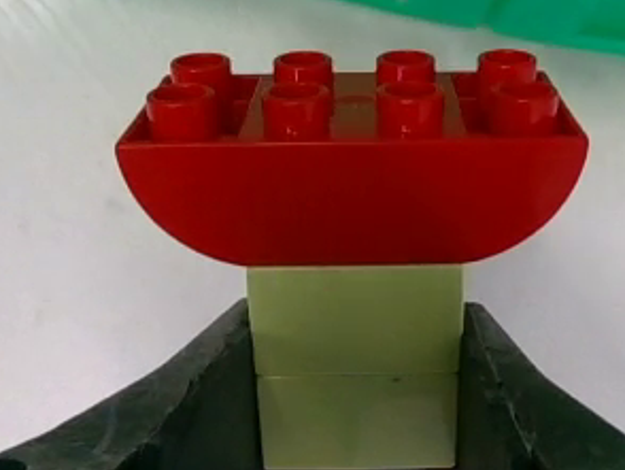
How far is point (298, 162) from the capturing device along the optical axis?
0.373ft

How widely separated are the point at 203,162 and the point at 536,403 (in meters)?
0.054

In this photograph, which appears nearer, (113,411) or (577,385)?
(113,411)

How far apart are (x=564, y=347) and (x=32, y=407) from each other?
0.446 feet

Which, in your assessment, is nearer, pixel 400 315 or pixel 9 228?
pixel 400 315

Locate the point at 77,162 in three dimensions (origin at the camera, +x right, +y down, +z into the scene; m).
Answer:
(-0.053, -0.017, 0.195)

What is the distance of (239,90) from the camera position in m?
0.136

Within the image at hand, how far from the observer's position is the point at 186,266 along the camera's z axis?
0.204 metres

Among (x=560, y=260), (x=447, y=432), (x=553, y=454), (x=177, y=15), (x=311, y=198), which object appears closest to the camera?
(x=553, y=454)

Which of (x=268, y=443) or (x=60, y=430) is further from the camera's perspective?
(x=268, y=443)

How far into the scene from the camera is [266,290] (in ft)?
0.419

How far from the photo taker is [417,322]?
12.9cm

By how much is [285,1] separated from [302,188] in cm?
8.0

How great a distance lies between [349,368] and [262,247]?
0.085 ft

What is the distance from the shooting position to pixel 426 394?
135 mm

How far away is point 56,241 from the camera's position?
201 mm

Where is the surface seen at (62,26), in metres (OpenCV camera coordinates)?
(-0.053, -0.045, 0.184)

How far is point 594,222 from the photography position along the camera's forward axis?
0.659ft

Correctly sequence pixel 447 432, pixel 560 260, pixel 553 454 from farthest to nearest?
pixel 560 260 > pixel 447 432 > pixel 553 454

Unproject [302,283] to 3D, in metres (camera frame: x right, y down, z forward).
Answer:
(-0.001, 0.007, 0.127)

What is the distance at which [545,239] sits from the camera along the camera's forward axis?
0.202 m

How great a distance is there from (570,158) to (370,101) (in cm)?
3.3
